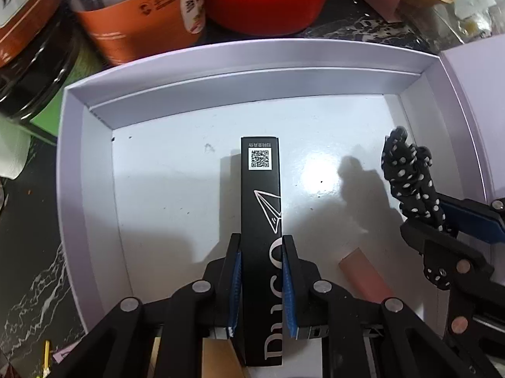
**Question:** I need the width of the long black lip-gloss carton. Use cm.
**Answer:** 1.8 cm

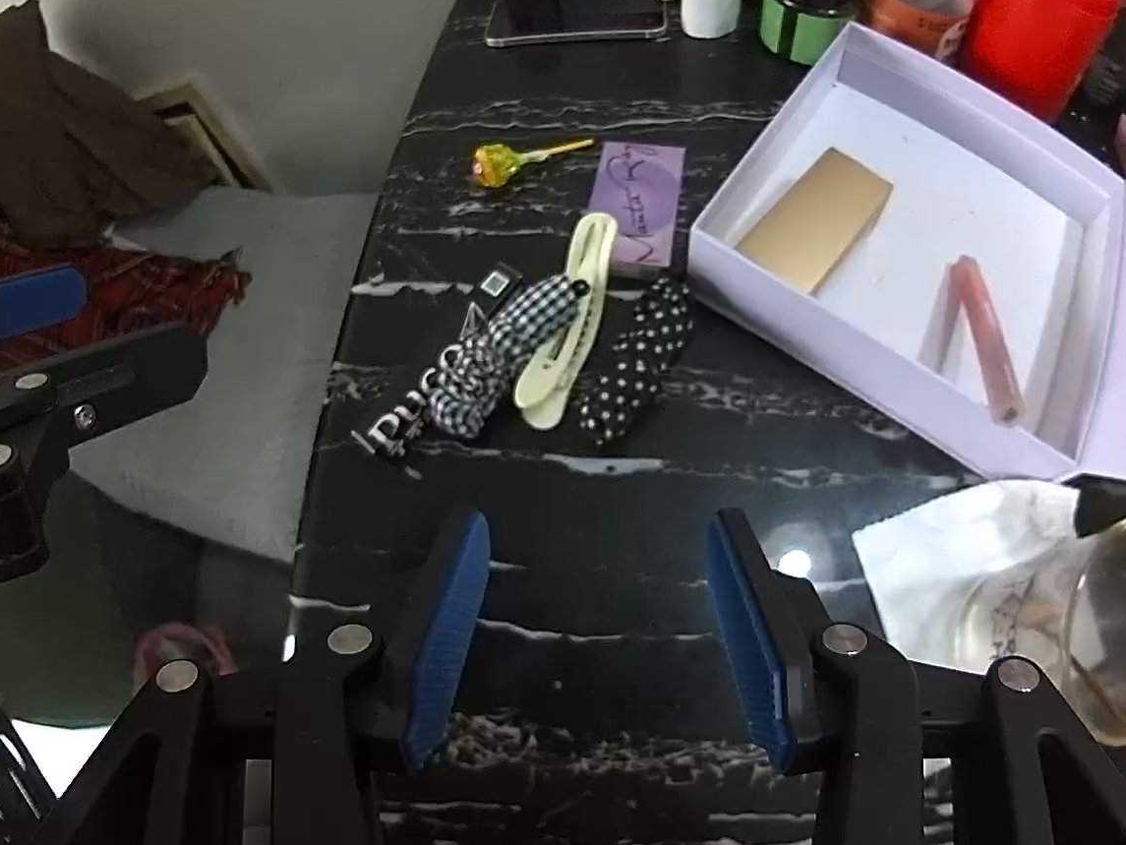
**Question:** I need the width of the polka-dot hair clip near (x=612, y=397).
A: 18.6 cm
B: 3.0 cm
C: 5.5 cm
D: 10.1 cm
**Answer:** B

